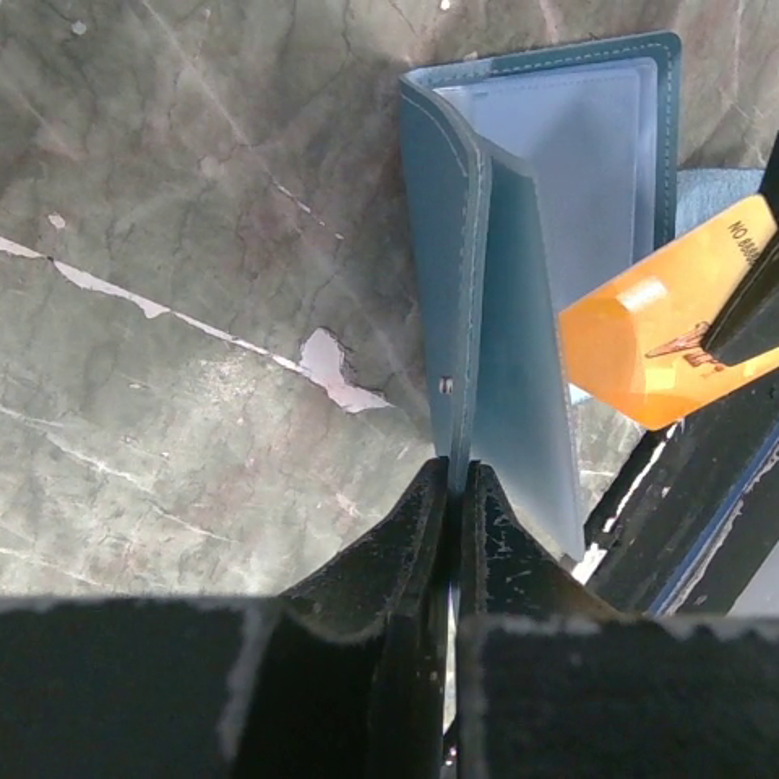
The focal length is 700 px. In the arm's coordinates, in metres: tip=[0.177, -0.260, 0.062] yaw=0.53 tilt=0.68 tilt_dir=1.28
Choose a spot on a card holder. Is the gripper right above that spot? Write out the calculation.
Card holder: at (537, 130)
Where the gripper would land: (369, 382)
Error right in the image: about 0.047 m
Error up in the image: about 0.064 m
Image right, in the arm's axes = (cos(yaw), sin(yaw)) = (cos(0.53), sin(0.53)) = (0.863, 0.506)
Image up, in the arm's axes = (-sin(yaw), cos(yaw)) = (-0.506, 0.863)
Move = error right * image right + error up * image up = 0.047 * (0.863, 0.506) + 0.064 * (-0.506, 0.863) = (0.008, 0.079) m
Target = tip + move = (0.177, -0.260) + (0.008, 0.079) = (0.185, -0.181) m
Distance to move = sqrt(0.008^2 + 0.079^2) = 0.079 m
Lined up (within 0.02 m)? 0.079 >= 0.02, so no
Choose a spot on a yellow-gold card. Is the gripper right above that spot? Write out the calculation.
Yellow-gold card: at (638, 364)
Where the gripper would land: (369, 382)
Error right in the image: about 0.048 m
Error up in the image: about 0.016 m
Image right, in the arm's axes = (cos(yaw), sin(yaw)) = (cos(0.53), sin(0.53)) = (0.863, 0.506)
Image up, in the arm's axes = (-sin(yaw), cos(yaw)) = (-0.506, 0.863)
Move = error right * image right + error up * image up = 0.048 * (0.863, 0.506) + 0.016 * (-0.506, 0.863) = (0.033, 0.038) m
Target = tip + move = (0.177, -0.260) + (0.033, 0.038) = (0.210, -0.222) m
Distance to move = sqrt(0.033^2 + 0.038^2) = 0.050 m
Lined up (within 0.02 m)? 0.050 >= 0.02, so no
